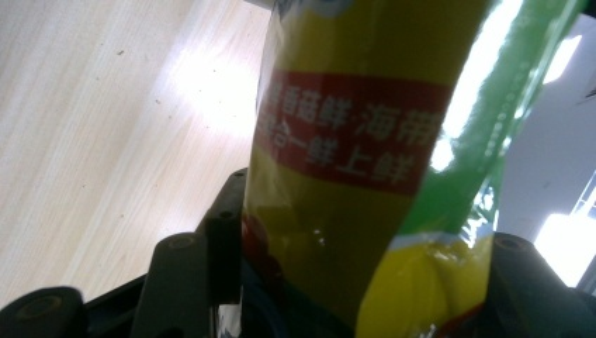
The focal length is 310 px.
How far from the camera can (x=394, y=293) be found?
0.179ft

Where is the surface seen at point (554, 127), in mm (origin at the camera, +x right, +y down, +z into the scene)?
(2662, -427, 3138)

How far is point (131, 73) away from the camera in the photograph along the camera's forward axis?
0.677 feet

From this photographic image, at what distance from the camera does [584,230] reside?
2.987m

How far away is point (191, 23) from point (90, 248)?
19.3cm

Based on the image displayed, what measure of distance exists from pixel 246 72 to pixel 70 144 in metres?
0.192

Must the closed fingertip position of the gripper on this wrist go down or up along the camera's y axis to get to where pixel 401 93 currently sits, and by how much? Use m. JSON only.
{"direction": "up", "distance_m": 0.018}

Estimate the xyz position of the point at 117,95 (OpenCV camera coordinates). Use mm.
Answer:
(-121, -49, 203)

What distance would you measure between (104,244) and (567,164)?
412.3 cm

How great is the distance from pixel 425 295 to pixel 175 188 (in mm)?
286

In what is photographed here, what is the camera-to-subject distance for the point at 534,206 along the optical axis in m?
3.184

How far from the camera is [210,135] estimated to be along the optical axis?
1.055ft

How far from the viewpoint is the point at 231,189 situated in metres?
0.095

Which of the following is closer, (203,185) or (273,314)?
(273,314)

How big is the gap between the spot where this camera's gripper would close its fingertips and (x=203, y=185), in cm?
26.9

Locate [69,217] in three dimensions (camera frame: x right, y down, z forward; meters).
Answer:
(-0.156, 0.033, 0.208)

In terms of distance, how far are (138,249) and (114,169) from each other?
4.11 inches

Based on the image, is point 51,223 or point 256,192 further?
point 51,223

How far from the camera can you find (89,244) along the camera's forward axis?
9.19 inches

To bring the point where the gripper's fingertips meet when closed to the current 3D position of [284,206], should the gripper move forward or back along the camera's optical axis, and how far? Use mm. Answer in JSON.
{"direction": "back", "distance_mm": 54}

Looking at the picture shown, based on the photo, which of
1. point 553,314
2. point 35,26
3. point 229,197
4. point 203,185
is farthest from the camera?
point 203,185

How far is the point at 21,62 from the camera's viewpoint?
14.7 cm

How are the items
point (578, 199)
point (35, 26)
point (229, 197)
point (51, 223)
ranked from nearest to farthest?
point (229, 197), point (35, 26), point (51, 223), point (578, 199)

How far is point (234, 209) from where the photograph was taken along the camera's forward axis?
8.5cm

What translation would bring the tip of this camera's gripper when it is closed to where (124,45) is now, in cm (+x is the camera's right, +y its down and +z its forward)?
(-12.0, -8.5, 8.2)

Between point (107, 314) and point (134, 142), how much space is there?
0.189 metres

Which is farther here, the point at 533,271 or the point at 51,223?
the point at 51,223
